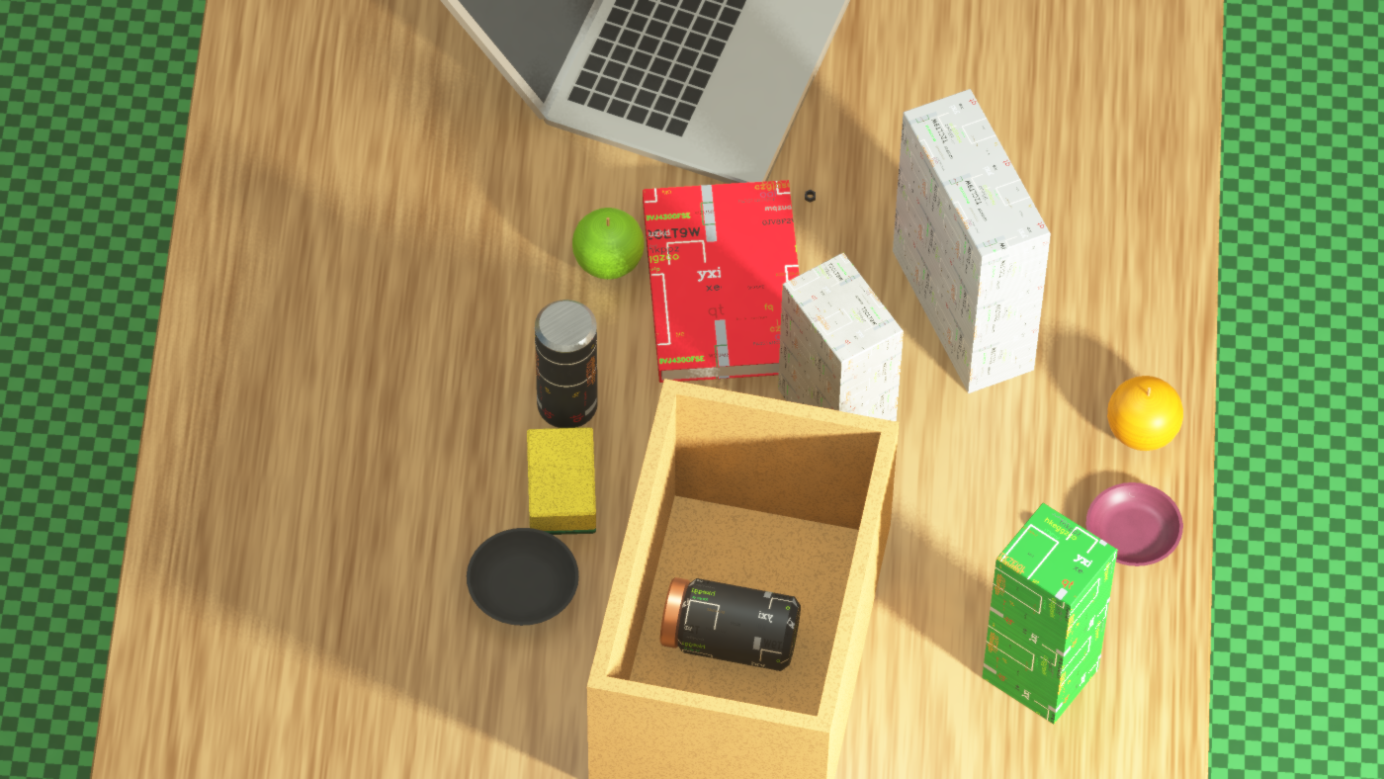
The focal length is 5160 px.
Prompt: depth from camera for the jar @ 731,623
1. 29.8 feet
2. 14.2 feet
Response: 2

Prompt: How far from the bowl @ 1136,523 is the sponge @ 562,480?
1. 3.4 feet
2. 7.1 feet
3. 1.6 feet
Response: 3

Prompt: please estimate depth for the bowl @ 1136,523
1. 7.3 feet
2. 14.6 feet
3. 29.0 feet
4. 57.5 feet
Response: 2

Prompt: Find the distance between the can @ 566,364 and the camera.
1. 9.8 feet
2. 14.4 feet
3. 21.2 feet
4. 6.7 feet
Response: 2

Prompt: Quick one: depth of the sponge @ 562,480?
1. 14.5 feet
2. 8.3 feet
3. 25.3 feet
4. 44.1 feet
Response: 1

Prompt: Distance from camera to the point at 386,420: does it exceed 22 feet?
1. Yes
2. No
Response: 2

Prompt: Based on this photo, what's the distance between the can @ 566,364 and the jar @ 731,623?
1. 0.5 feet
2. 0.2 feet
3. 0.9 feet
Response: 3

